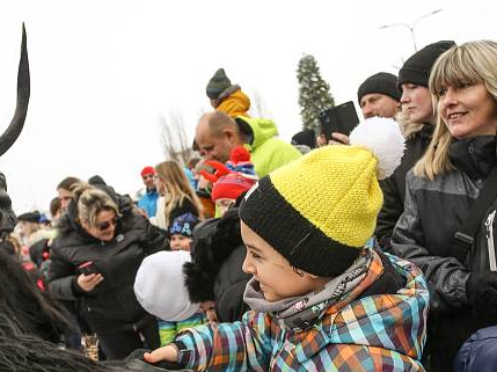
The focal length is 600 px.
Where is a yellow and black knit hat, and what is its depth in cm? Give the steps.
Position in the image: (326, 199)
Edges: (272, 247), (400, 131)
Apparent span = √((400 − 272)² + (247 − 131)²) = 173 px
Actual span ≈ 31.8 cm
Distance from the camera = focal length × actual span / apparent span = 600 × 31.8 / 173 = 110.3 cm
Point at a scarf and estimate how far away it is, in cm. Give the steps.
Position in the image: (313, 300)
Edges: (257, 312), (379, 260)
Apparent span = √((379 − 257)² + (312 − 260)²) = 133 px
Actual span ≈ 24.3 cm
Distance from the camera = focal length × actual span / apparent span = 600 × 24.3 / 133 = 109.6 cm
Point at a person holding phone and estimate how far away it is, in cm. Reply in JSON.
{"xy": [107, 275], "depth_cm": 284.0}
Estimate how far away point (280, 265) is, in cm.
113.7
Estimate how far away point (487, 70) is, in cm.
157.9
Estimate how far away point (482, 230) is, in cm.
153.3
